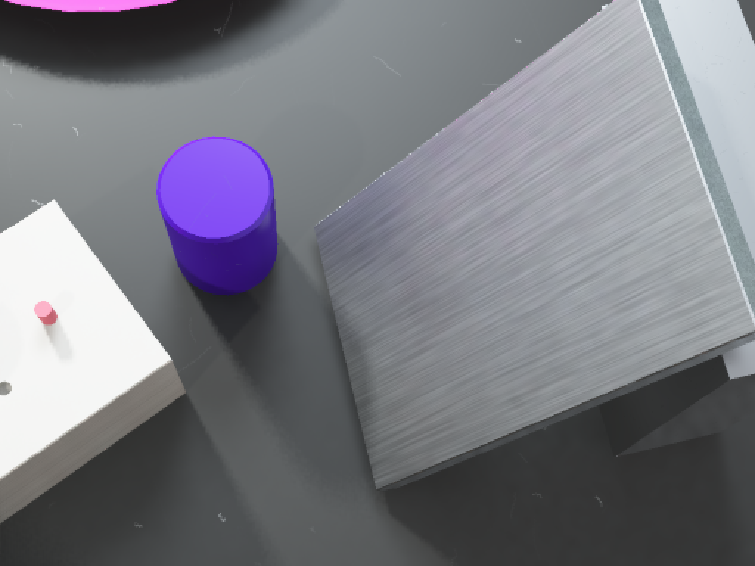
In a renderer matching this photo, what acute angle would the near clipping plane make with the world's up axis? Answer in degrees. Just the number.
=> 71
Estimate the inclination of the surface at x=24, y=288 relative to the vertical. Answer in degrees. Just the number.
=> 90
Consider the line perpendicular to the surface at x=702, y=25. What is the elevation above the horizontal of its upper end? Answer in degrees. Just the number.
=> 90
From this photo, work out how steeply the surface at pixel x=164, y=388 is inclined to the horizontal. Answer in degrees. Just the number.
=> 90
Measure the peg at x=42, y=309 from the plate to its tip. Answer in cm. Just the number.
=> 1
